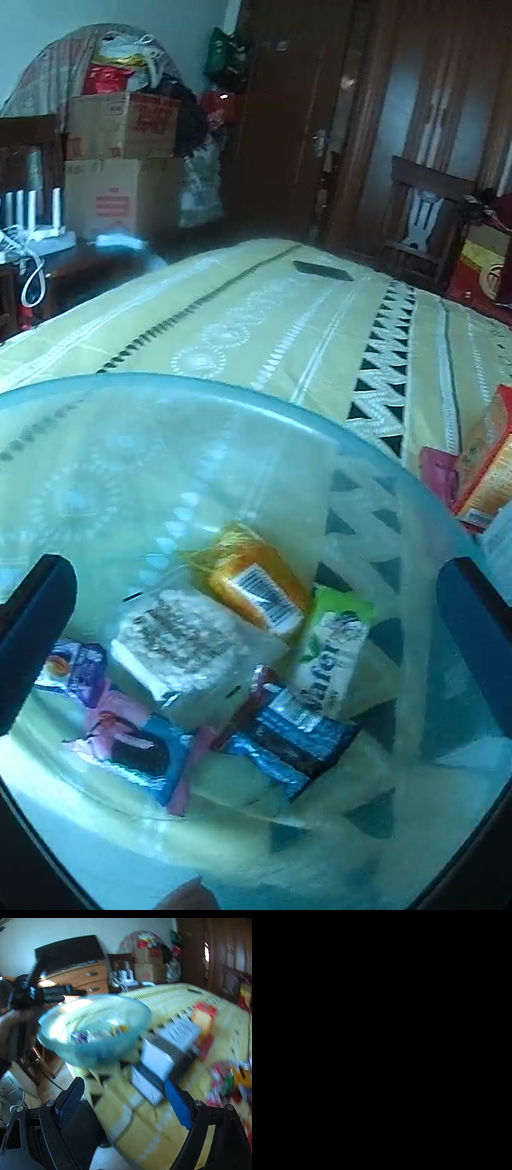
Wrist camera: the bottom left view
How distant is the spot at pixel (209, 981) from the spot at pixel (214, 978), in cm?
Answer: 11.9
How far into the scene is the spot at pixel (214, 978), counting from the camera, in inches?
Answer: 53.0
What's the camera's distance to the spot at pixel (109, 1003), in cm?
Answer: 48.4
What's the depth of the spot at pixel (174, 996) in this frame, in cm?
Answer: 77.6
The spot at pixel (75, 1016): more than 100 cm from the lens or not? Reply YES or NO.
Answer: NO.
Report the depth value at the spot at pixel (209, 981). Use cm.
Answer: 145.3
